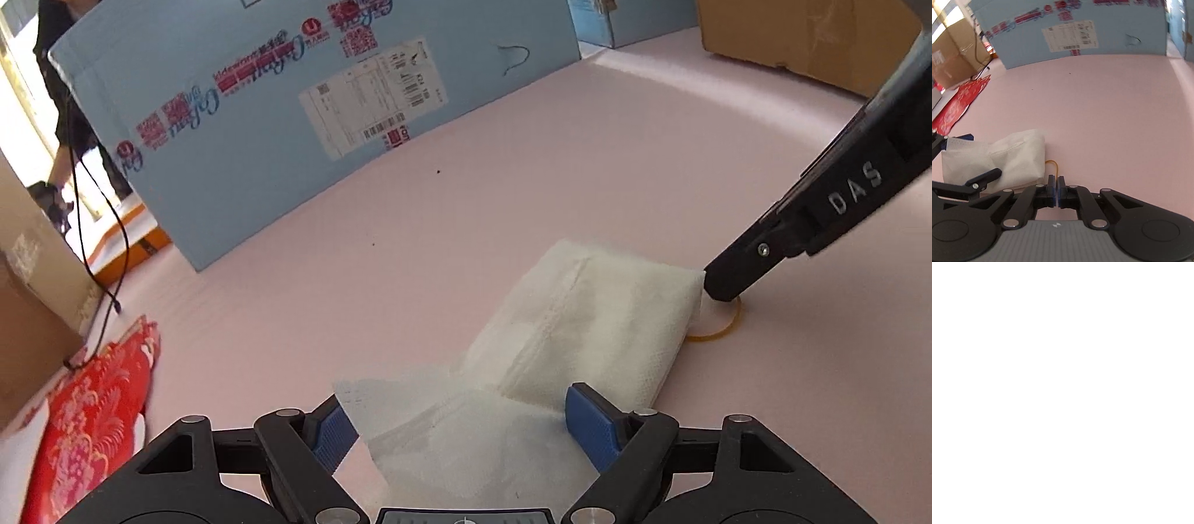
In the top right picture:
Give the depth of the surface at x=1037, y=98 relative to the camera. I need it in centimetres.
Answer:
28.5 cm
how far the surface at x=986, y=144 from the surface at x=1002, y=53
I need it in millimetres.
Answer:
330 mm
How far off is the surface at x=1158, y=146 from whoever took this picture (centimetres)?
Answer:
15.8 cm
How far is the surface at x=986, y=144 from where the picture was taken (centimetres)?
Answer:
20.5 cm
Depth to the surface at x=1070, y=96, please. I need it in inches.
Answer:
10.2 in
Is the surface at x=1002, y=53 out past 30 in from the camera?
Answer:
no
